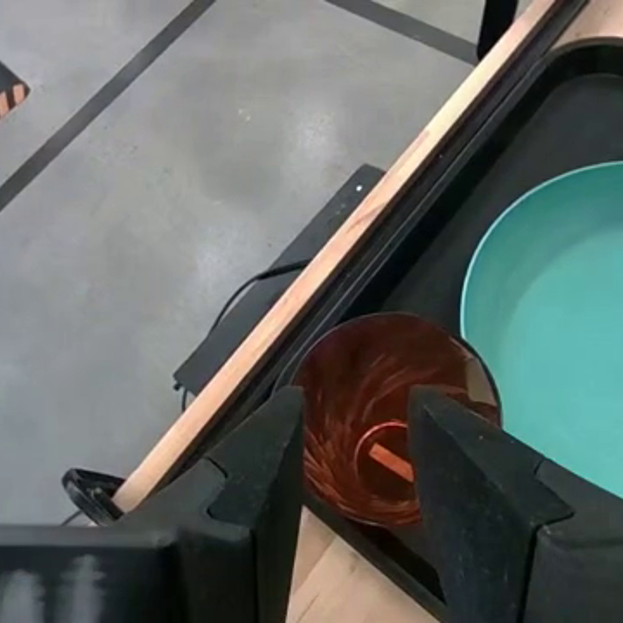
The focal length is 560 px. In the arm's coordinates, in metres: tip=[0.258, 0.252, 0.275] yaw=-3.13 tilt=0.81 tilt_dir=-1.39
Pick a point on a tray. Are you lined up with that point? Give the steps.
Tray: at (559, 128)
Spot straight below the gripper: (406, 530)
Error right in the picture ≈ 0.149 m
Error up in the picture ≈ 0.307 m
Picture right, in the arm's axes = (cos(yaw), sin(yaw)) = (cos(-3.13), sin(-3.13)) = (-1.000, -0.012)
Picture up, in the arm's axes = (-sin(yaw), cos(yaw)) = (0.012, -1.000)
Move = error right × picture right + error up × picture up = 0.149 × (-1.000, -0.012) + 0.307 × (0.012, -1.000) = (-0.145, -0.309) m
Goal = tip + move = (0.258, 0.252) + (-0.145, -0.309) = (0.113, -0.057) m
Length of the move = √((-0.145)² + (-0.309)²) = 0.341 m
Lined up (within 0.02 m)? 0.341 ≥ 0.02, so no
